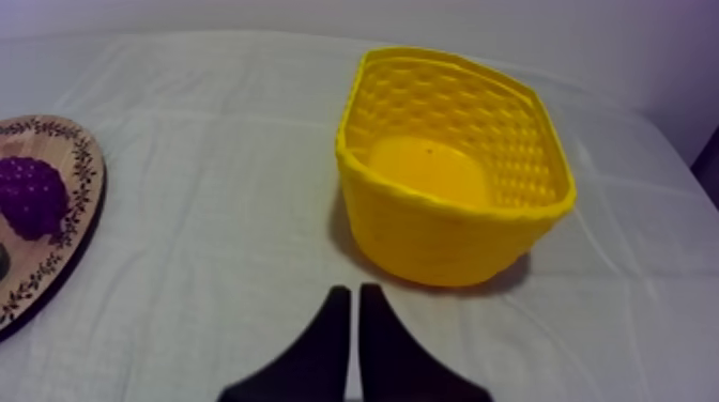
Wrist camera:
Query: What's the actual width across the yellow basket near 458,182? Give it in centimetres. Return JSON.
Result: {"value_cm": 16.2}
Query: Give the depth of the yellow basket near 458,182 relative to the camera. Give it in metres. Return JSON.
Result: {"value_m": 0.417}
